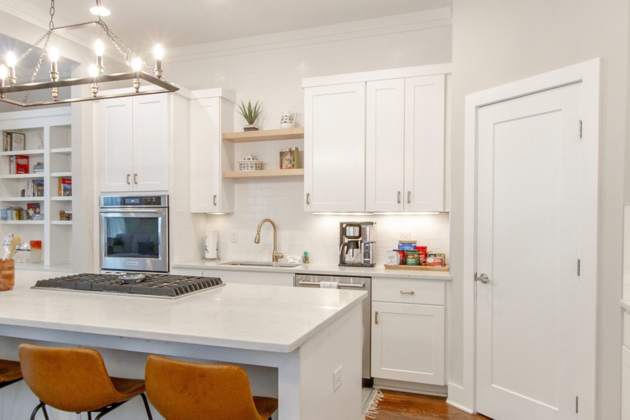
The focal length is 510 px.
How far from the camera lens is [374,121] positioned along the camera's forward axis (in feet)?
13.4

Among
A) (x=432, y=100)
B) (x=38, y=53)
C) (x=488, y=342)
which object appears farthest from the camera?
(x=38, y=53)

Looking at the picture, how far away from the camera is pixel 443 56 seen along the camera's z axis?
4.31 m

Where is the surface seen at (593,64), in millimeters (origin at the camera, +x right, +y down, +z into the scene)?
(1401, -734, 2731)

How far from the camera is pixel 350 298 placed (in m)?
2.41

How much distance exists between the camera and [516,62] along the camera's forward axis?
321 centimetres

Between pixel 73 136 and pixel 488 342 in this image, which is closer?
pixel 488 342

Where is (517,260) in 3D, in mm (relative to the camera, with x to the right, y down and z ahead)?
(1206, 309, 3165)

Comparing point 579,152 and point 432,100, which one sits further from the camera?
point 432,100

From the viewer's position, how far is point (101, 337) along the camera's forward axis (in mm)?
1943

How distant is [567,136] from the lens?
2876 mm

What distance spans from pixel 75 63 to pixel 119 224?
1537 mm

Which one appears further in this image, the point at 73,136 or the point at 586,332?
the point at 73,136

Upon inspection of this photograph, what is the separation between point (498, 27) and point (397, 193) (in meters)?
1.34

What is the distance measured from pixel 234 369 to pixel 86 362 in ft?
1.88

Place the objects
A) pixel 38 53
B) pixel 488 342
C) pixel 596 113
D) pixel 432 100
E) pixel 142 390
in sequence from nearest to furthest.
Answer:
pixel 142 390, pixel 596 113, pixel 488 342, pixel 432 100, pixel 38 53

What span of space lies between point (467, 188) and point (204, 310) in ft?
6.91

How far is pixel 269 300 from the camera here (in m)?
2.36

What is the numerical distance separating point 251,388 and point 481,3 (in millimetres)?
2842

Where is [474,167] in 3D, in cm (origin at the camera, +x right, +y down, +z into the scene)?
(104, -27, 344)

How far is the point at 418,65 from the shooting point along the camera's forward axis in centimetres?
426

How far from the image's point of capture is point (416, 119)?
13.1ft

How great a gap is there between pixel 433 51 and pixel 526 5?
1.20m
